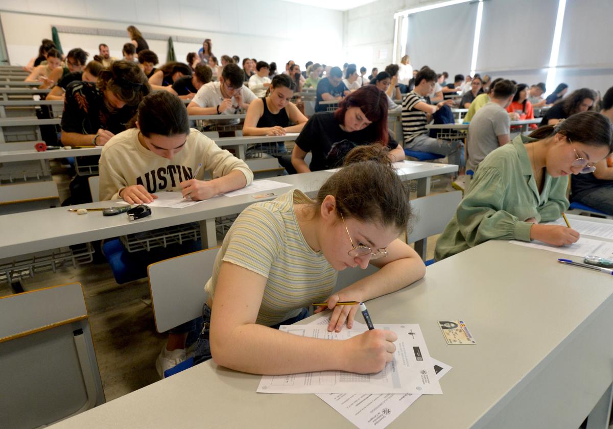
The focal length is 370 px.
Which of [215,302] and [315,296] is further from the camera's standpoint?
[315,296]

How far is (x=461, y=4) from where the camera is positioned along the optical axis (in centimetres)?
926

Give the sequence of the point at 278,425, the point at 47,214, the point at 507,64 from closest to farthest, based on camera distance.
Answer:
1. the point at 278,425
2. the point at 47,214
3. the point at 507,64

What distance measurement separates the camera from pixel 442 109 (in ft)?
13.2

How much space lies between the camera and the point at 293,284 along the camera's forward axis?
88 centimetres

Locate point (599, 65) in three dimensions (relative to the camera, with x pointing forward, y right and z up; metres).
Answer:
(7.34, 5.76, 2.92)

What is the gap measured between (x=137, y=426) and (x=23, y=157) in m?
1.90

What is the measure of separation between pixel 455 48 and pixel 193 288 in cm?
1063

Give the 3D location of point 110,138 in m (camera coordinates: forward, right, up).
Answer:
(2.12, -1.11, 0.43)

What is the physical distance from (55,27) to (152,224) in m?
9.39

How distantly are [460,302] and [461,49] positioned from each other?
10471mm

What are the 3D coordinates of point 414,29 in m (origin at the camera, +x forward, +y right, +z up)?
(10.73, 3.10, 5.31)

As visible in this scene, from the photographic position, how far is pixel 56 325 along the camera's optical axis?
2.91 ft

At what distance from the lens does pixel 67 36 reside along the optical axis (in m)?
8.30

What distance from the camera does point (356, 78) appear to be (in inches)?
285

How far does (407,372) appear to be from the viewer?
647mm

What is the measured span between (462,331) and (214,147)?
1.36 m

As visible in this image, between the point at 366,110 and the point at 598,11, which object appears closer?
the point at 366,110

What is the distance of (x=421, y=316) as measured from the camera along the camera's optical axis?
2.70ft

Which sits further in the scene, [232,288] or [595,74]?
[595,74]

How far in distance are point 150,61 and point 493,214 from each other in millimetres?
4858

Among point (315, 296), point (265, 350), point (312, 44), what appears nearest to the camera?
point (265, 350)

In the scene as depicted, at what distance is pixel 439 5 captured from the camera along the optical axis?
9.78 metres
